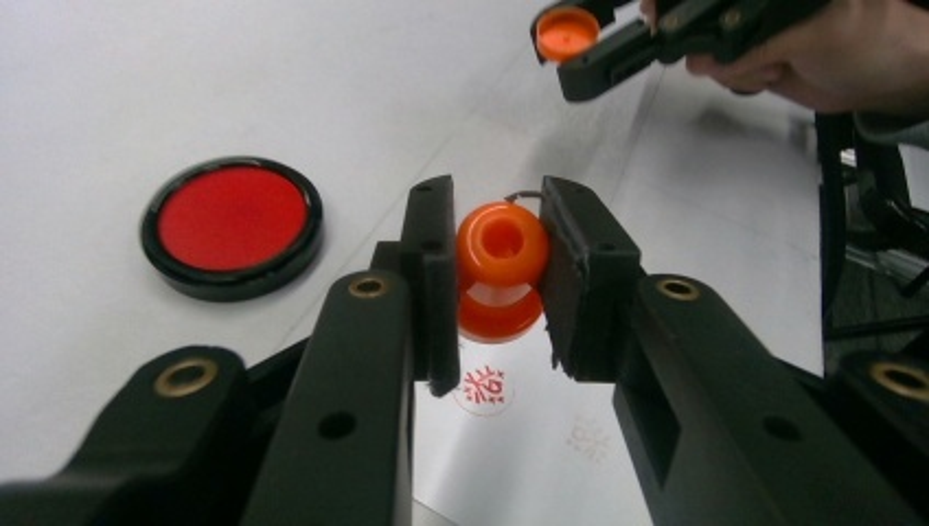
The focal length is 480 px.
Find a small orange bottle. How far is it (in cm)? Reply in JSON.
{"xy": [500, 233], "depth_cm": 10.4}
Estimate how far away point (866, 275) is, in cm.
123.0
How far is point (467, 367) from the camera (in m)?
0.180
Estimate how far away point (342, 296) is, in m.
0.072
